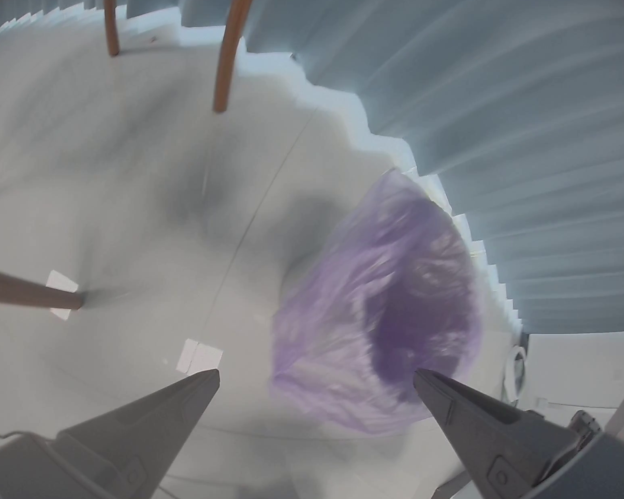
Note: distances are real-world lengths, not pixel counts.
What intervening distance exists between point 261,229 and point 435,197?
0.644 metres

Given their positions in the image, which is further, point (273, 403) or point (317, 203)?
point (317, 203)

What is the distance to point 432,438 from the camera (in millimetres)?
487

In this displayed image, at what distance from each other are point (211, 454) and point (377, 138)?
0.845m

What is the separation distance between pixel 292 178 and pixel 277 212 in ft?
0.277

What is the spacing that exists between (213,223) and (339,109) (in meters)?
0.460

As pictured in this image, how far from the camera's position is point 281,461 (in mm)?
278

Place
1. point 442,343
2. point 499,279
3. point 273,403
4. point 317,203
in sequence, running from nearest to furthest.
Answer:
point 442,343
point 273,403
point 317,203
point 499,279

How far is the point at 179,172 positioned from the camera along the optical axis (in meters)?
0.312

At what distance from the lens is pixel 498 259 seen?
0.769 meters

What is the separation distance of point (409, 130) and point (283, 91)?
368 mm

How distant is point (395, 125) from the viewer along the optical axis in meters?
0.493

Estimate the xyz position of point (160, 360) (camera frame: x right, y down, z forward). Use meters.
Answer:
(-0.231, 0.162, 0.243)

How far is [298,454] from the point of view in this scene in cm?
29.6

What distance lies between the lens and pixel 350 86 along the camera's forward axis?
1.551 ft

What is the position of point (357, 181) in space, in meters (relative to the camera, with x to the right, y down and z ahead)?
(0.111, -0.167, 0.498)

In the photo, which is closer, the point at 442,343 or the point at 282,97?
the point at 442,343

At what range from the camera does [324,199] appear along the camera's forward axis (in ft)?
1.445

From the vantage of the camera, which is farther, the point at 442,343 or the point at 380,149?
the point at 380,149

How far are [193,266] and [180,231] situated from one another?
0.059 m

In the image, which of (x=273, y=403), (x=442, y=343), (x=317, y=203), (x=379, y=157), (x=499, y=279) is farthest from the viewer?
(x=499, y=279)

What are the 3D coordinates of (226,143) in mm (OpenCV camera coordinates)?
(-160, -203, 361)

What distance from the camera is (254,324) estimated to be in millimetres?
326
